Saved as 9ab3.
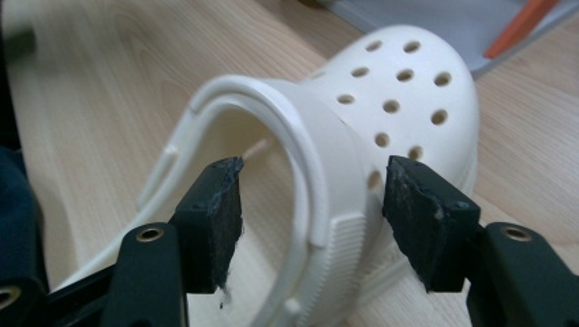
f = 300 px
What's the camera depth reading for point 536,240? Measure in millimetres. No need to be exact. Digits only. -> 62
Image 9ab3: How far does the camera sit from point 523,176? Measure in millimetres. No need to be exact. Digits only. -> 174
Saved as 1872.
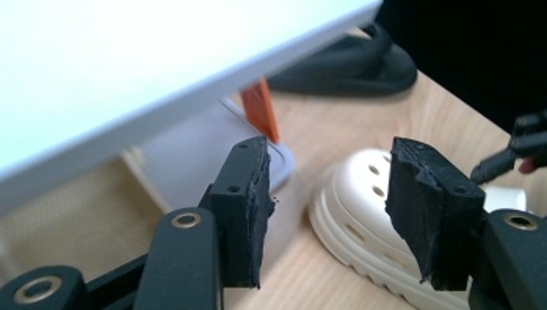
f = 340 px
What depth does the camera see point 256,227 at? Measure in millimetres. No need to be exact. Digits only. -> 85
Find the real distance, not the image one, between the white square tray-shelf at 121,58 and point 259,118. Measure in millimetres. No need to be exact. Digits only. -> 208
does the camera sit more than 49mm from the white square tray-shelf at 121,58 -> yes
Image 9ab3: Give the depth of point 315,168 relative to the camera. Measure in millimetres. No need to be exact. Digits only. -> 91
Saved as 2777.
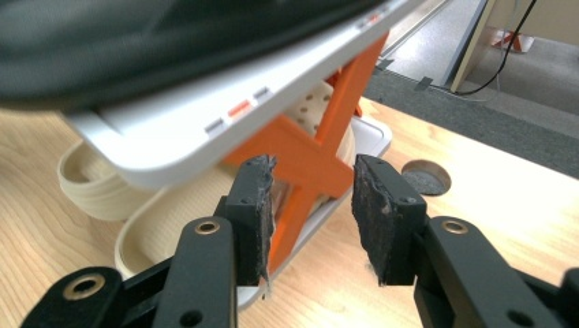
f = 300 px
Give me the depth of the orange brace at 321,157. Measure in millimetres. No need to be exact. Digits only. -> 203
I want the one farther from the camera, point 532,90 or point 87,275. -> point 532,90
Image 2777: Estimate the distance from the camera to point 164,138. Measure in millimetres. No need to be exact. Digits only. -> 115
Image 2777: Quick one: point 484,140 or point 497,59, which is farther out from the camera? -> point 497,59
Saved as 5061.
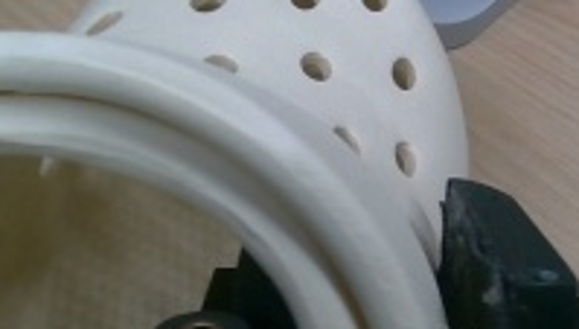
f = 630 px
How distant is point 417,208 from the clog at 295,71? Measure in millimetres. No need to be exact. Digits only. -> 29
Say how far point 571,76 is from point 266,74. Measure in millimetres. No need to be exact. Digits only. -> 150
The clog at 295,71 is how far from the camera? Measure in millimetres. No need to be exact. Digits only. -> 101
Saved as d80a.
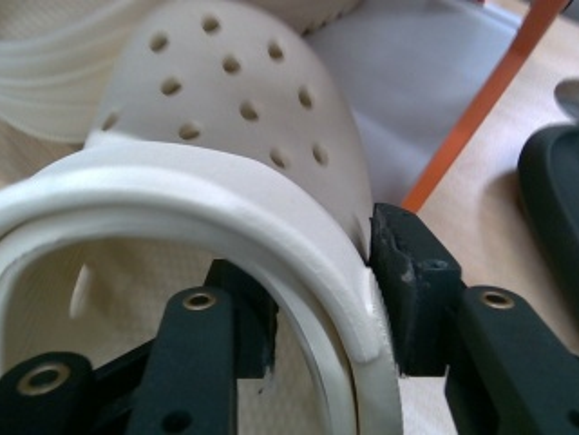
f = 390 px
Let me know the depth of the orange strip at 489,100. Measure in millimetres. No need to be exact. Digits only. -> 137
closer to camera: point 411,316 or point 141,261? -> point 411,316
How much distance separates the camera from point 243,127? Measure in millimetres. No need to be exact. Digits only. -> 105
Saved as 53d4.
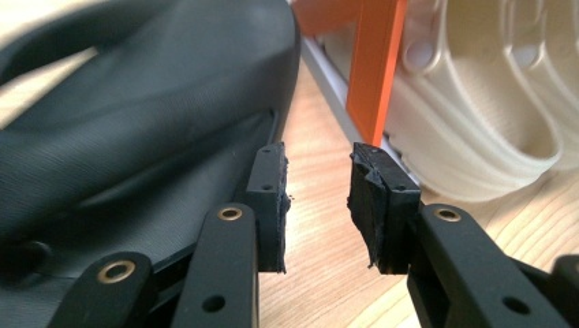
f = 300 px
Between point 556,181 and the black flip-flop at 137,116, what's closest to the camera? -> black flip-flop at 137,116
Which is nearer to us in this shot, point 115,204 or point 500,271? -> point 500,271
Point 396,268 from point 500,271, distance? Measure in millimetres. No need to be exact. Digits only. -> 30
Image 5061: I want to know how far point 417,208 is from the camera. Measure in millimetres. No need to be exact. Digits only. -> 98
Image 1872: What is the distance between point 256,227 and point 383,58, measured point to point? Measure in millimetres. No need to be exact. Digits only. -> 408
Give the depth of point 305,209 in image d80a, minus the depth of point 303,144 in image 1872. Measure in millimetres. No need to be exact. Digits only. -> -265
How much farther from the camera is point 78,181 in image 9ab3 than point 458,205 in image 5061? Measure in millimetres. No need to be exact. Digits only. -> 130
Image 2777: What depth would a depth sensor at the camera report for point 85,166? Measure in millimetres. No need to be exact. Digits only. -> 275
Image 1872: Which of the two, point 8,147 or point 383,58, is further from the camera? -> point 383,58
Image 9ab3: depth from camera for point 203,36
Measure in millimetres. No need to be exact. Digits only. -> 291
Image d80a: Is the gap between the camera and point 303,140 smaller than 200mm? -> yes
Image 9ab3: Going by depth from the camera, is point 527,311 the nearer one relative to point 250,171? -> yes
